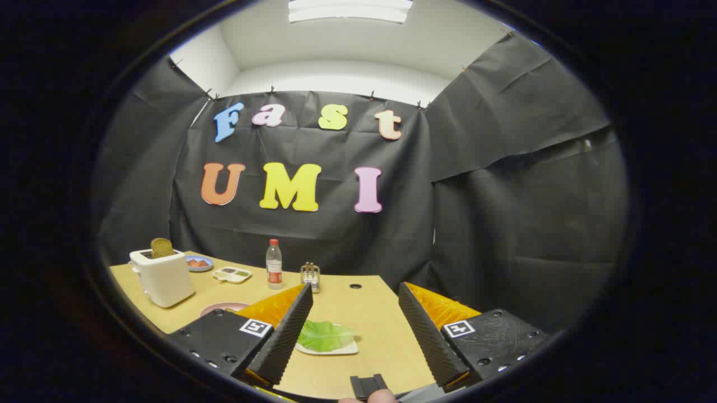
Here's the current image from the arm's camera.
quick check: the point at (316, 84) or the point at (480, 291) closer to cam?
the point at (480, 291)
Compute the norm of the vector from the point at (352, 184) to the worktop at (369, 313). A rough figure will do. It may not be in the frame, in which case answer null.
82 centimeters
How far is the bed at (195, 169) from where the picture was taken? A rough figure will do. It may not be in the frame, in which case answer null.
null
